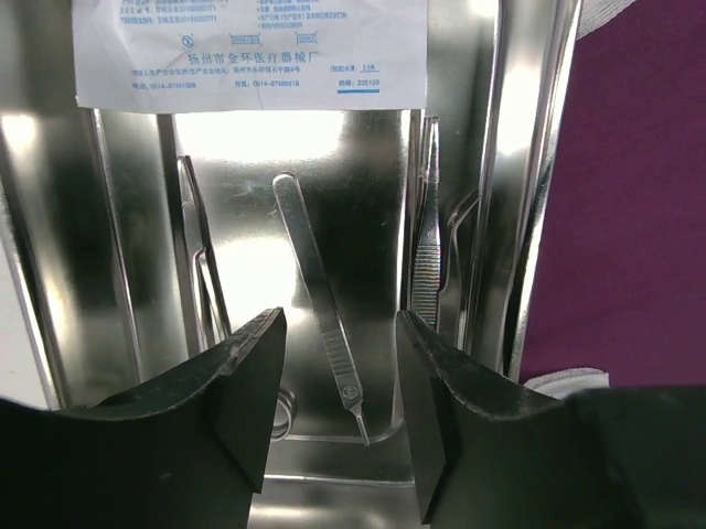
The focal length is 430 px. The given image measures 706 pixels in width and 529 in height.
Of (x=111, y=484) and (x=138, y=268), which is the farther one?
(x=138, y=268)

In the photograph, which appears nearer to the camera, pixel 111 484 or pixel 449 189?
pixel 111 484

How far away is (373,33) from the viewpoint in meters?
0.136

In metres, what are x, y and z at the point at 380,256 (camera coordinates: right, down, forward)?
(0.009, -0.006, 0.170)

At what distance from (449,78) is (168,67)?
0.309 feet

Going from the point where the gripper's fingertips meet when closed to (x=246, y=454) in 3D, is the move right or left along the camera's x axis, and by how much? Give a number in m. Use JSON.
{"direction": "left", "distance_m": 0.020}

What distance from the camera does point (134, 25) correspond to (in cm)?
13.6

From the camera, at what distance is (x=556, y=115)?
108 millimetres

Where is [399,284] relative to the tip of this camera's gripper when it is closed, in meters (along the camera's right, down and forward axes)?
(0.023, -0.011, 0.024)

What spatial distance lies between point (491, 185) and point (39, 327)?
6.20 inches

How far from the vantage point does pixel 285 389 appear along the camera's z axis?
0.193 meters

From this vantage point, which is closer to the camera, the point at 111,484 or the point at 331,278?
the point at 111,484

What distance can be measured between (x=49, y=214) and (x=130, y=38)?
64mm

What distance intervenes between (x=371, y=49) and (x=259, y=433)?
0.121 m

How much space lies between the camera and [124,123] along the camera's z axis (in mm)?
157

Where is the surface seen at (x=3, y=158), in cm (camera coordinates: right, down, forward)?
(-10.1, -3.2, 12.2)

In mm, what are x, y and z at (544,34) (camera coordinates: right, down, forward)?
(47, -59, 107)

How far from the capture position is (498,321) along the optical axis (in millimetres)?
141

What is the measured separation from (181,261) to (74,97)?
68 millimetres

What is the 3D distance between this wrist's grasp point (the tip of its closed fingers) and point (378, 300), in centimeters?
3.2

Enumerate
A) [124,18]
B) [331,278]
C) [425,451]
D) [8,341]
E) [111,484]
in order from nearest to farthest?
[111,484], [425,451], [124,18], [331,278], [8,341]

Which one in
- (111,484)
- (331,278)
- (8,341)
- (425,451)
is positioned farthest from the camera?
(8,341)

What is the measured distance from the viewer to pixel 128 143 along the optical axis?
160 mm

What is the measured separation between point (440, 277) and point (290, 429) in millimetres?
99

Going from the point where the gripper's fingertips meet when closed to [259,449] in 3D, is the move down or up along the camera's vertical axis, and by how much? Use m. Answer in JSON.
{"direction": "down", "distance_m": 0.031}

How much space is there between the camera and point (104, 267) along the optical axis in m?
0.173

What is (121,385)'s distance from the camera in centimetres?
18.4
